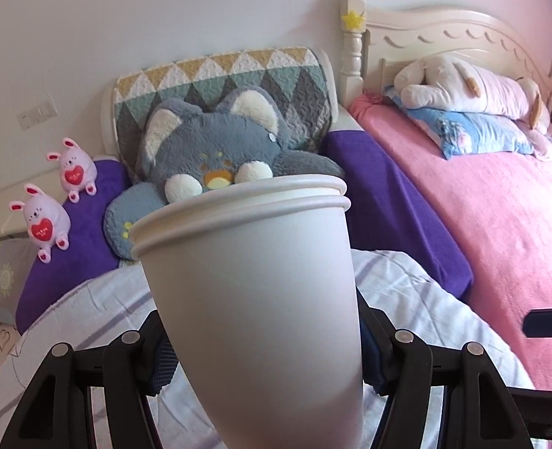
the point at x=103, y=68 distance from viewpoint (m) = 0.685
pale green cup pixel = Not visible
distance from camera to the white paper cup seen at x=258, y=312 (m) = 0.052
